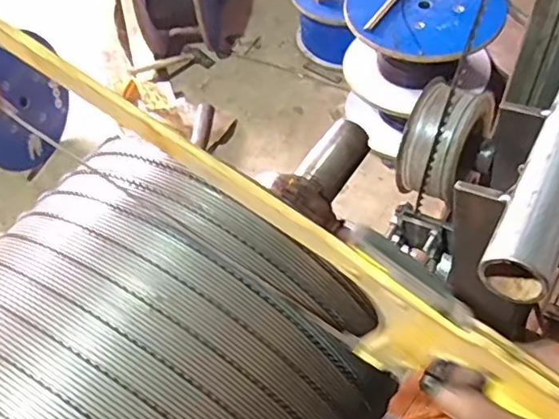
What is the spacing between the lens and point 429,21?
1439 mm

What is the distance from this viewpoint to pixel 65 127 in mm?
1916

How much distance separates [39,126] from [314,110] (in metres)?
0.885

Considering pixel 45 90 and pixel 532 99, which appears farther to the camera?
pixel 45 90

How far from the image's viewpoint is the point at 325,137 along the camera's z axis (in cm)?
69.1

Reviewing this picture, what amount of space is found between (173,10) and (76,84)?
5.787 feet

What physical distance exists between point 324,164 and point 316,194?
2.72 inches

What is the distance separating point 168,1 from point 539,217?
1.876m

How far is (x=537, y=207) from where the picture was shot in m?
0.271

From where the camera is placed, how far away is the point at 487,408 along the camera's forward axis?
31.8 centimetres

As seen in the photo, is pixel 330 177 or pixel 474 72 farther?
pixel 474 72

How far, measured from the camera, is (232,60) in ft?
6.753

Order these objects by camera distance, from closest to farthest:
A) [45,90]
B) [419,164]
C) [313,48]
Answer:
[419,164] → [45,90] → [313,48]

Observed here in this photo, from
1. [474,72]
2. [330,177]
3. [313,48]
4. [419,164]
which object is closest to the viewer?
[419,164]

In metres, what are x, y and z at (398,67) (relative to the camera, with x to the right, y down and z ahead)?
(0.322, -0.384, 1.505)

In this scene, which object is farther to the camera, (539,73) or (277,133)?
(277,133)

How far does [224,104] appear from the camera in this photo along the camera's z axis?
190.5 cm

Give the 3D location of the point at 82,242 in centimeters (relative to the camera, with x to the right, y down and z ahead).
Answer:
(-24.4, 4.1, 72.2)

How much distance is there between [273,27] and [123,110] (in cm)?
197.3

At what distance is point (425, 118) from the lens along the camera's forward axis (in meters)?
0.383

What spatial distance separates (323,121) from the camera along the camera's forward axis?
1.816 m

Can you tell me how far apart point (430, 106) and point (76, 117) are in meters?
1.723

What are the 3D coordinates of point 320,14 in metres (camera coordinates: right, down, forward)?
(0.137, -0.645, 1.866)
